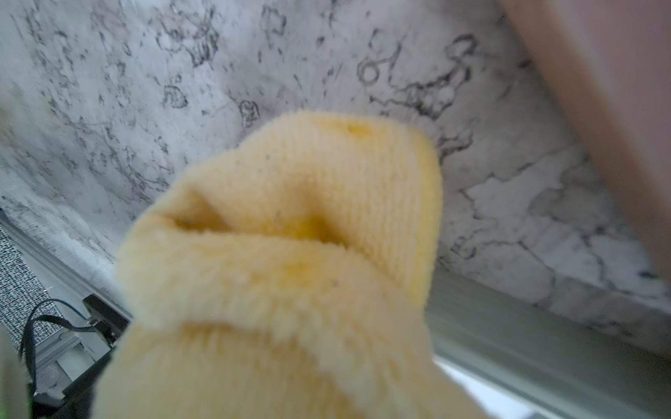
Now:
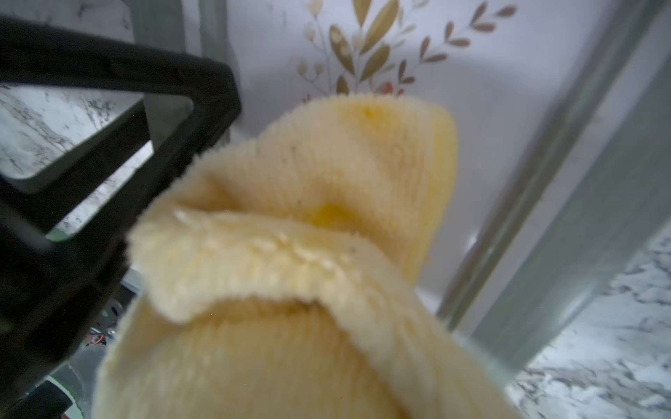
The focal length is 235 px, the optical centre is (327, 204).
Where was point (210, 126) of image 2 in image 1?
moved
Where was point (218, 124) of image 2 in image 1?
moved
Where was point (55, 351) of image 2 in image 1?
moved
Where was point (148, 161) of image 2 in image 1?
moved
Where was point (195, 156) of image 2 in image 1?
moved
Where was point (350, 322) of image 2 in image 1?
moved
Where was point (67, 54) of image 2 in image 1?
moved
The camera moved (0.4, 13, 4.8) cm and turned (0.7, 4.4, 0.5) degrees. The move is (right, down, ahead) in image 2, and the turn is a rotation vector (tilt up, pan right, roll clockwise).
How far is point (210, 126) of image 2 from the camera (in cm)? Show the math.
In image 1: it moved, so can't triangulate
Estimated depth ≈ 8.4 cm
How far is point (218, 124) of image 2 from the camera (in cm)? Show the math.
In image 1: it moved, so can't triangulate
Estimated depth ≈ 8.6 cm
